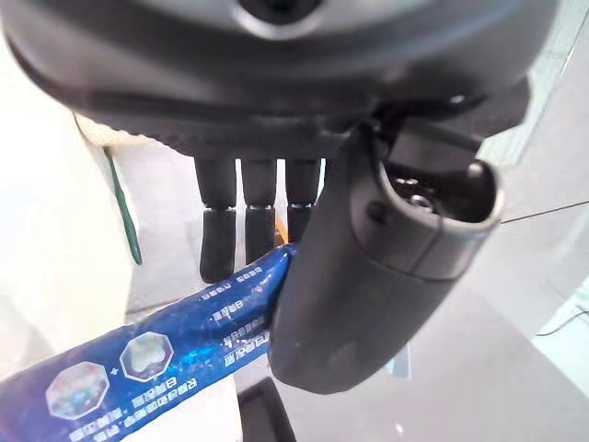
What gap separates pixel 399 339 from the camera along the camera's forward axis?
0.07 metres

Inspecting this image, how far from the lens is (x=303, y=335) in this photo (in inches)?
2.97

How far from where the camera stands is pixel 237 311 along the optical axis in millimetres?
92

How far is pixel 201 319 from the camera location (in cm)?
8.9

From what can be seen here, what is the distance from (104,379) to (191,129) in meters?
0.07

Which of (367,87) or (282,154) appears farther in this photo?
(282,154)

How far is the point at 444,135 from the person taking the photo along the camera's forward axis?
51mm

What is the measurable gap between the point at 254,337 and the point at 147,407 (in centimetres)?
3.6

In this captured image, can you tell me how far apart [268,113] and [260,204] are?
9.4 centimetres

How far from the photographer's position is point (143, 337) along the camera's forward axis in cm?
8.4

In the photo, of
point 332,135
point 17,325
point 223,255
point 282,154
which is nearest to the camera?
point 332,135

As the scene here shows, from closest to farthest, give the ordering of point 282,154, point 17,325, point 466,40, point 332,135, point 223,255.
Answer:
1. point 466,40
2. point 332,135
3. point 282,154
4. point 223,255
5. point 17,325

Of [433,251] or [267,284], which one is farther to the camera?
[267,284]

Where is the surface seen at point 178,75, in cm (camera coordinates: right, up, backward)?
(-1.8, 2.4, -4.3)

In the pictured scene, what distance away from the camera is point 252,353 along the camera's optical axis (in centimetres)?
9.7

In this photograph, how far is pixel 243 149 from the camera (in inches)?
3.24

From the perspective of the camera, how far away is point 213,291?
3.78 inches

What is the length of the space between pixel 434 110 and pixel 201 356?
9.0 cm

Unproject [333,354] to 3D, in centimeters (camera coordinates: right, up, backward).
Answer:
(1.0, -3.4, -7.5)

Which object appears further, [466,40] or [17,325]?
[17,325]

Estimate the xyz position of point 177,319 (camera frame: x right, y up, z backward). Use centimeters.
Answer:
(-3.8, -2.8, -8.8)

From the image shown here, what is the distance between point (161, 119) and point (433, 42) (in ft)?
0.16
